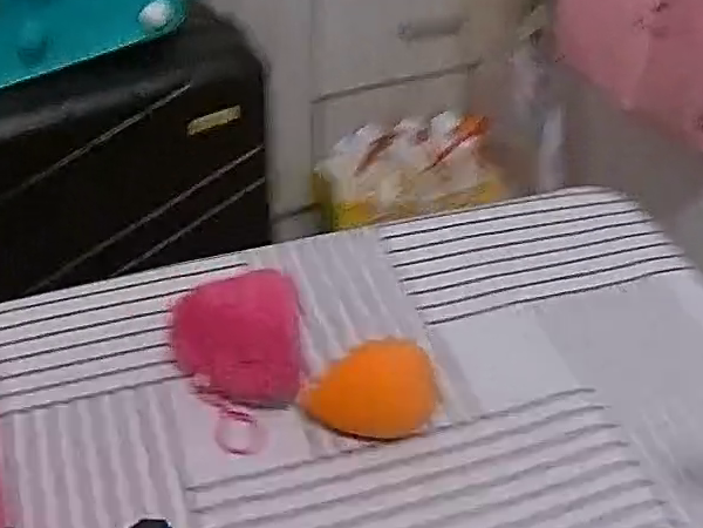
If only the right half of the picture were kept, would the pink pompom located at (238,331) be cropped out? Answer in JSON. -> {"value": "yes"}
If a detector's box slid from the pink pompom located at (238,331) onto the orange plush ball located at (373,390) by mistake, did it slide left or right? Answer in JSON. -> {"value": "right"}
